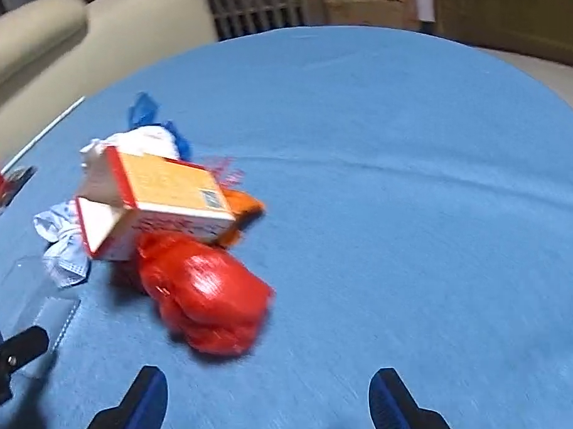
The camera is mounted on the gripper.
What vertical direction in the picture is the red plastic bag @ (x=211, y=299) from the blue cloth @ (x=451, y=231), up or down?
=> down
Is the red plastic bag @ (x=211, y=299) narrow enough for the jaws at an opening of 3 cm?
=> no
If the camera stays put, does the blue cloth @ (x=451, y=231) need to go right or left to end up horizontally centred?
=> left
